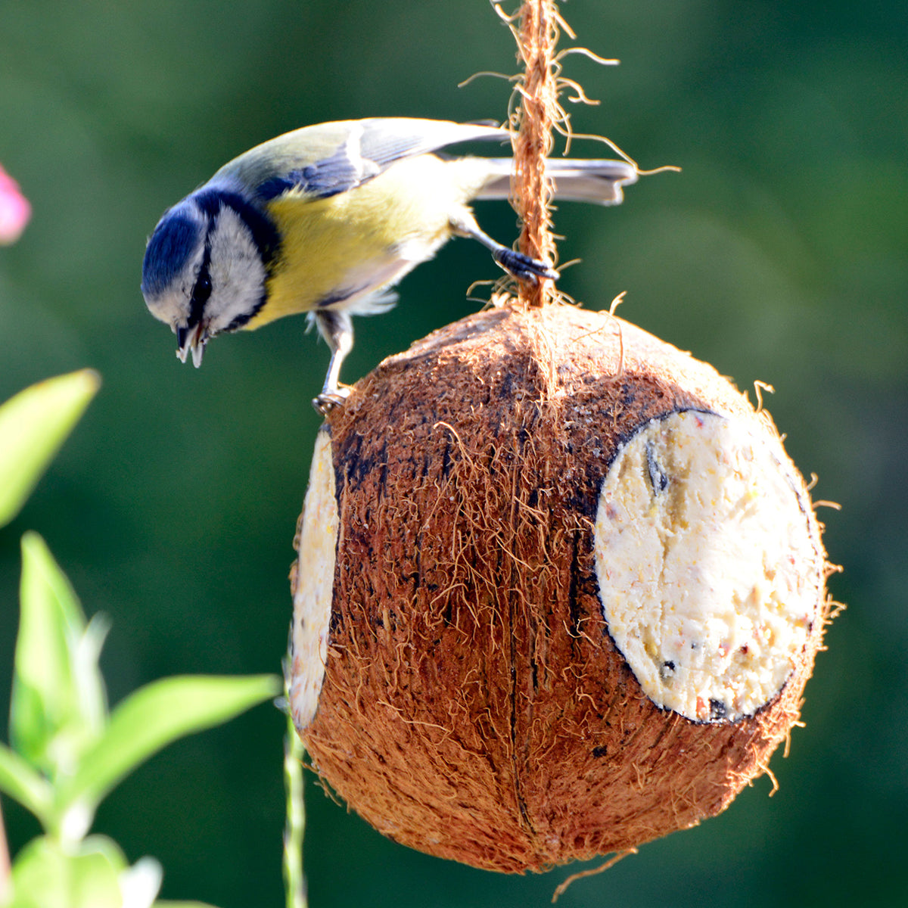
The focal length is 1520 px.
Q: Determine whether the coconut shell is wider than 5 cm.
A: Yes.
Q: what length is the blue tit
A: Taking its longest dimension, the blue tit measures about 12.3 cm.
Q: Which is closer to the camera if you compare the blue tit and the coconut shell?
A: Out of the blue tit and the coconut shell, closest to the camera is the coconut shell.
